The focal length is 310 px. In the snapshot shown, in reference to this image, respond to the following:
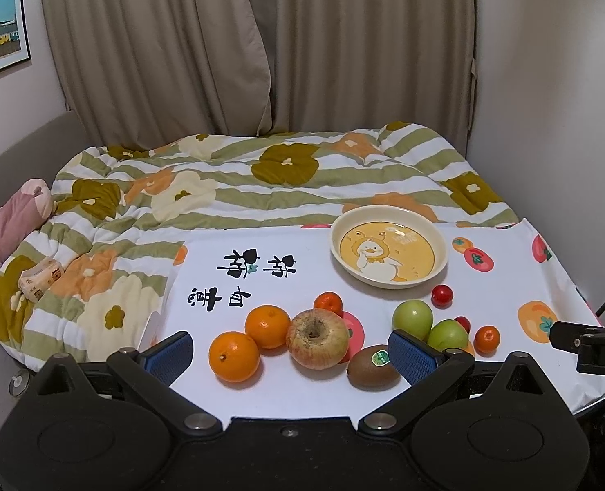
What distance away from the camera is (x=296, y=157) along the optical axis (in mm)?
1113

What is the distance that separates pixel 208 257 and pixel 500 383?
19.53 inches

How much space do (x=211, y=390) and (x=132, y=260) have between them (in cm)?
65.2

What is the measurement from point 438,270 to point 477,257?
132 mm

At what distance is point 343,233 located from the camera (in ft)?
1.72

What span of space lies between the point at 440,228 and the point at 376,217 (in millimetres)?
133

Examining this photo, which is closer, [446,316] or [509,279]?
[446,316]

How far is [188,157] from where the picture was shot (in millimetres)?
1311

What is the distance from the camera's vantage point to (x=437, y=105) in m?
1.35

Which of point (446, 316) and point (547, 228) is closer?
point (446, 316)

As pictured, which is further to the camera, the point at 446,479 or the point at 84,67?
the point at 84,67

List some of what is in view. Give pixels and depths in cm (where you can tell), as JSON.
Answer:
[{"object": "small tangerine", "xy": [328, 302]}, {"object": "big apple", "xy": [317, 338], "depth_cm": 32.1}, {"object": "brown kiwi", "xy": [373, 369], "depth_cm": 30.9}]

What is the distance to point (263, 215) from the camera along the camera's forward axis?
36.73 inches

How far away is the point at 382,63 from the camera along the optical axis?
4.032 ft

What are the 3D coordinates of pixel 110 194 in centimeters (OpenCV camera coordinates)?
(-75.6, -21.4, 102.6)

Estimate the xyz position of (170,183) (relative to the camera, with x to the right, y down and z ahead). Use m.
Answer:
(-0.501, -0.242, 1.072)

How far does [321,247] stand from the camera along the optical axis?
1.708 ft

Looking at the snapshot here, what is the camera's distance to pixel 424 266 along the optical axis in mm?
462
